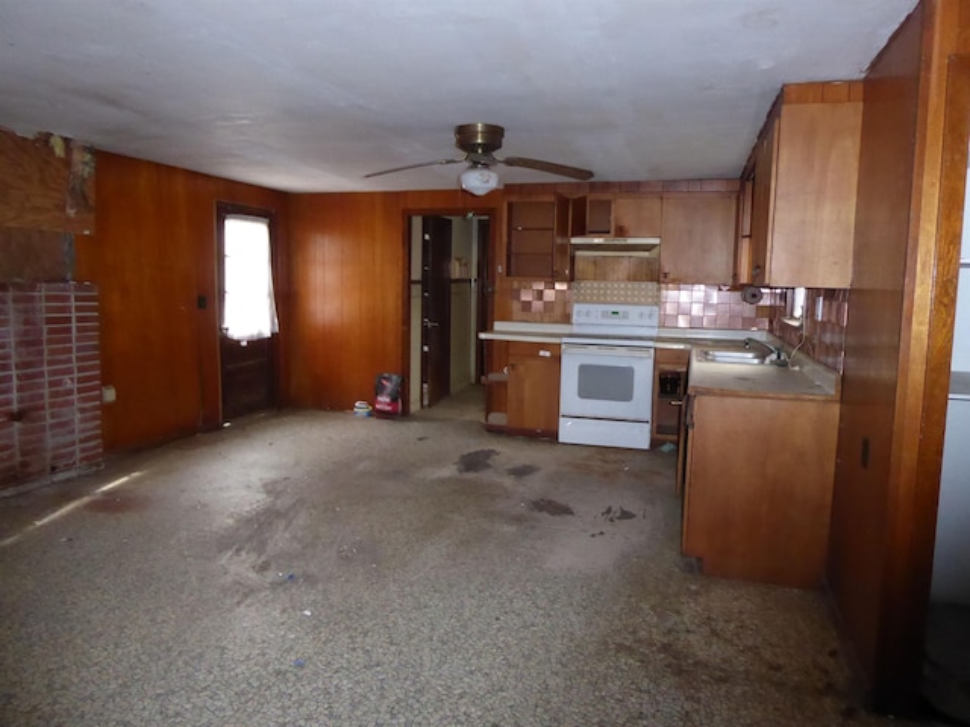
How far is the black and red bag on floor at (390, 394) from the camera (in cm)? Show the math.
Edges: (388, 373), (388, 415)
Physical span: about 39.2 cm
Span in pixels = 415 - 373 = 42 px
Focal length: about 660 px
Distance = focal length * physical span / span in pixels = 660 * 39.2 / 42 = 616.0 cm
